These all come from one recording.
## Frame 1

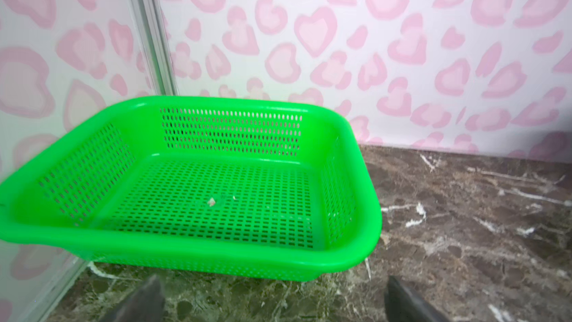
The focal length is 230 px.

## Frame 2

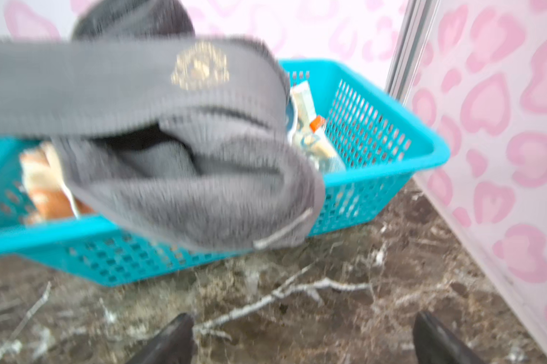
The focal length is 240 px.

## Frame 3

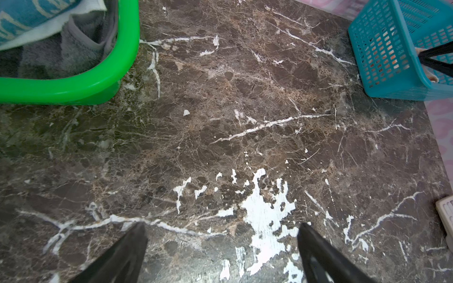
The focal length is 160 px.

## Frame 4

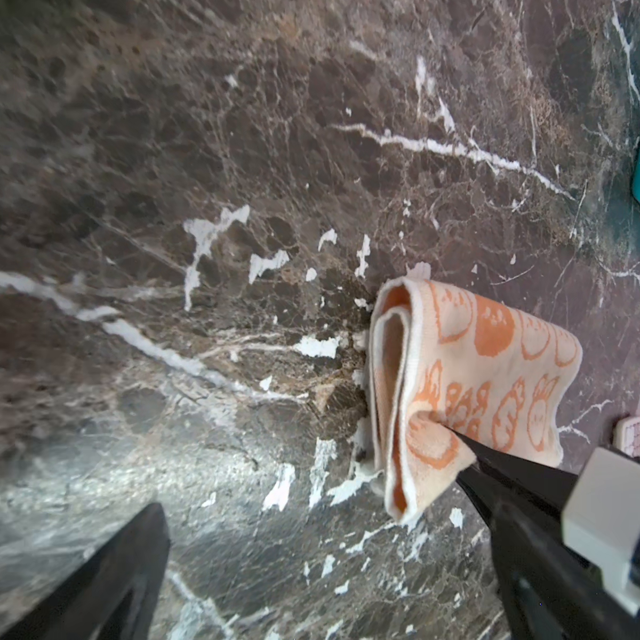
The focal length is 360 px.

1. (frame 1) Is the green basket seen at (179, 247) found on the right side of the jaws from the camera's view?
No
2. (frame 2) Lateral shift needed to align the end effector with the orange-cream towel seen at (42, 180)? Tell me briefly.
Approximately 190 millimetres to the left.
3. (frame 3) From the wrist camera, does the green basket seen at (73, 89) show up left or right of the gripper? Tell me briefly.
The green basket seen at (73, 89)? left.
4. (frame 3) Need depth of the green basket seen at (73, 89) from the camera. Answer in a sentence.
It's roughly 116 millimetres from the lens.
